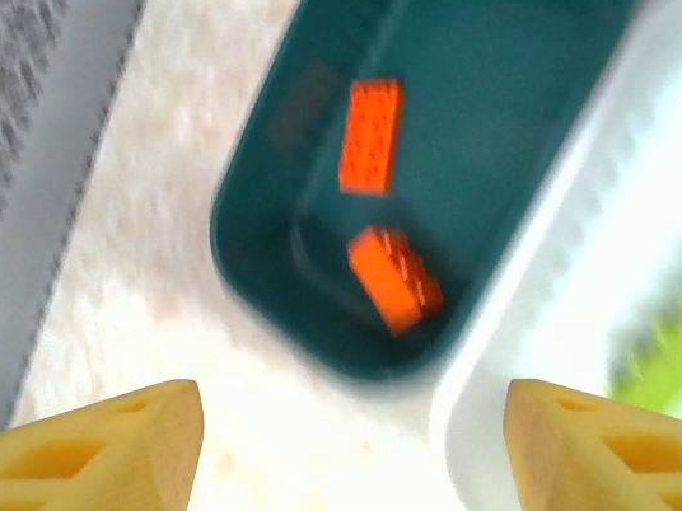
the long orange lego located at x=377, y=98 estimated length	7 cm
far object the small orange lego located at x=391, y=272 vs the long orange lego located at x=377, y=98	the long orange lego
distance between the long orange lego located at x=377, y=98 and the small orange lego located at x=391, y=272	11 cm
